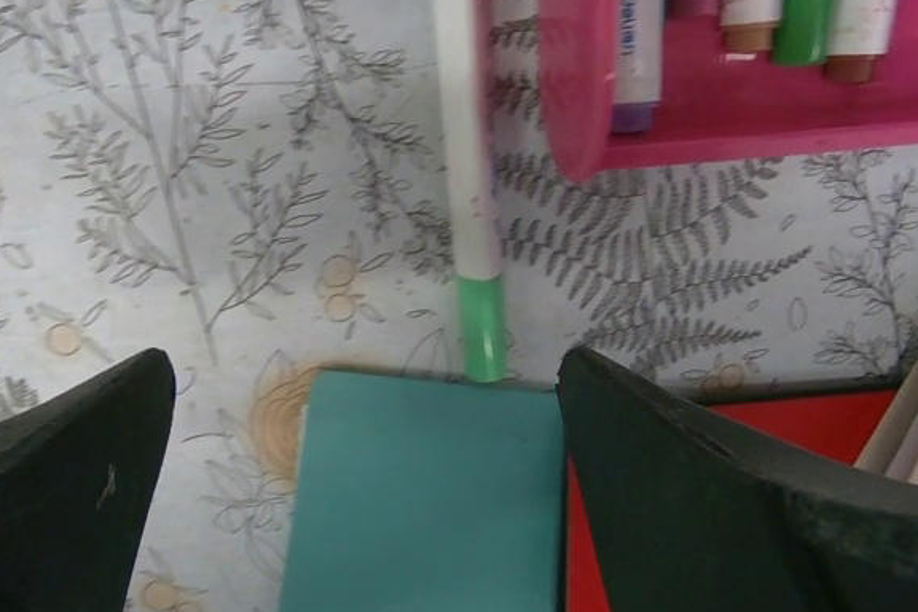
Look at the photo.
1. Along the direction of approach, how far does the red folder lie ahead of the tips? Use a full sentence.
The forward distance from the fingertips along the gripper's pointing direction to the red folder is 0.018 meters.
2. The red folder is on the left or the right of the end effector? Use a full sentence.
For alignment with the red folder, the direction of travel is right.
